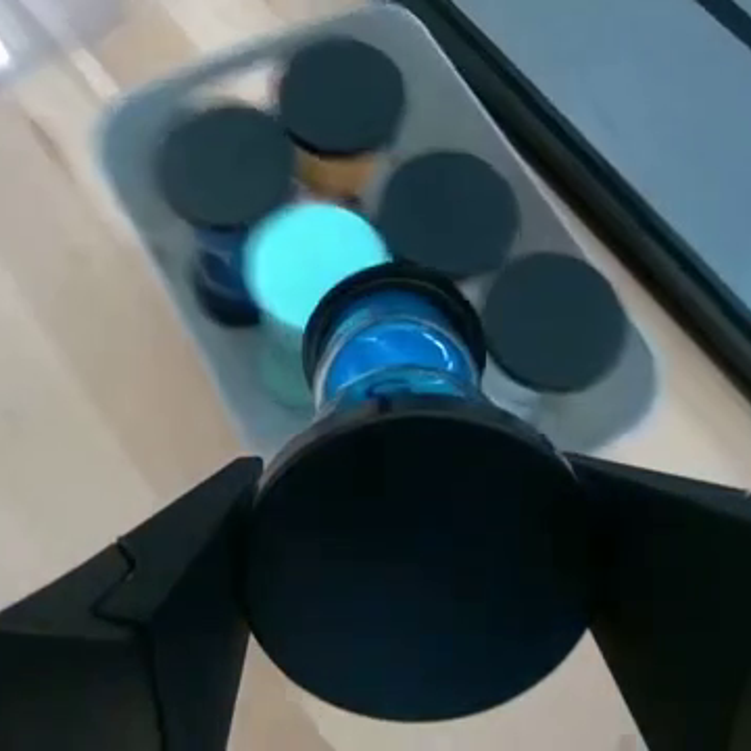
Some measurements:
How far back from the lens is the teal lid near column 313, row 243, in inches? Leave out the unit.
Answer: 8
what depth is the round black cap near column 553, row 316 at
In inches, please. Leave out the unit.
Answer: 8
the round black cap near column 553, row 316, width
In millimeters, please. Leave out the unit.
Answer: 44
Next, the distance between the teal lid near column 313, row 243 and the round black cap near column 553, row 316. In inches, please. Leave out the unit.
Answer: 3
